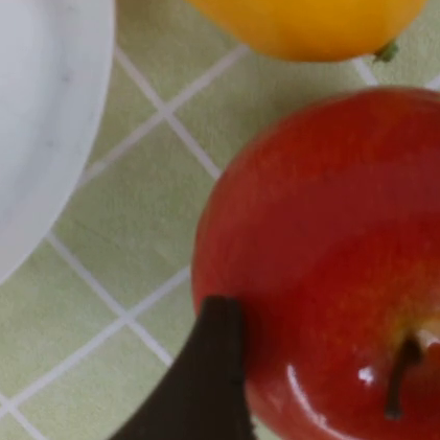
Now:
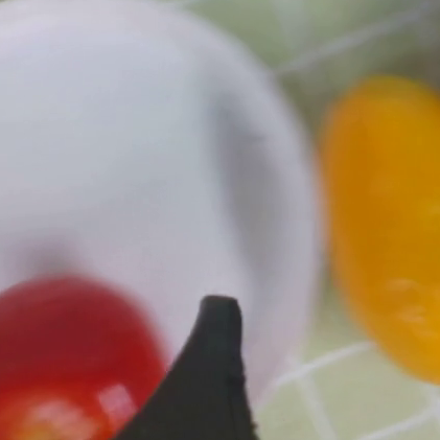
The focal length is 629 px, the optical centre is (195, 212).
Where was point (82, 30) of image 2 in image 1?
out of view
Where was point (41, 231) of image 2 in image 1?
out of view
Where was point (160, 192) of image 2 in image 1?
out of view
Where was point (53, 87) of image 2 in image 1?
out of view
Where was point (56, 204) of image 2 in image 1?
out of view
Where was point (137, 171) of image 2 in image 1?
out of view
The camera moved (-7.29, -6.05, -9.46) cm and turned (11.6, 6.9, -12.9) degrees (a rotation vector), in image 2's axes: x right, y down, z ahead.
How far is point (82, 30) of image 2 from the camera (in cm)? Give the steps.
Match in image 1: out of view, so can't triangulate
Depth by eye ≈ 24.5 cm
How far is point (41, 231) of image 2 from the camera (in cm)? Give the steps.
Match in image 1: out of view, so can't triangulate
Depth by eye ≈ 25.9 cm
